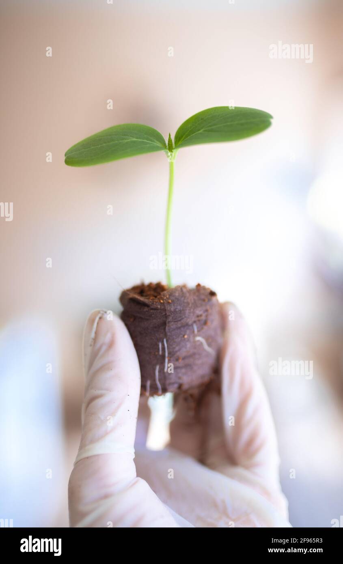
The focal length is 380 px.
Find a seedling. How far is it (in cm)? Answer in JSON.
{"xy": [162, 306], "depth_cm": 14.9}
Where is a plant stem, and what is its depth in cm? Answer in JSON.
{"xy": [169, 222], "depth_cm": 15.7}
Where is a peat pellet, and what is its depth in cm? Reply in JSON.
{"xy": [173, 335], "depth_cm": 15.4}
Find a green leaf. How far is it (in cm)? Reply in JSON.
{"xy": [115, 145], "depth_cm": 13.9}
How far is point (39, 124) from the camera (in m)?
0.19
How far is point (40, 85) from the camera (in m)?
0.19
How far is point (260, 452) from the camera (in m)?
0.17
